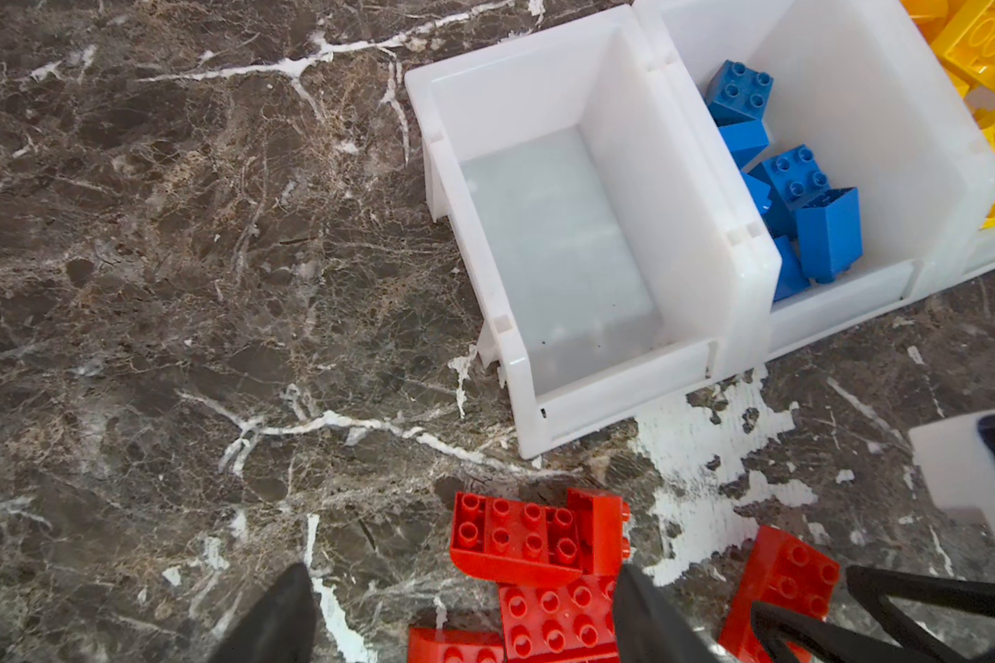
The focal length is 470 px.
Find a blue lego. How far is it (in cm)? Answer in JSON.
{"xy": [736, 96], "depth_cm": 28.8}
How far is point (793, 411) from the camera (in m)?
0.273
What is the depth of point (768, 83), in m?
0.291
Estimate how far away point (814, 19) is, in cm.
26.2
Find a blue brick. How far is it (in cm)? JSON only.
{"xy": [745, 137], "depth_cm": 27.2}
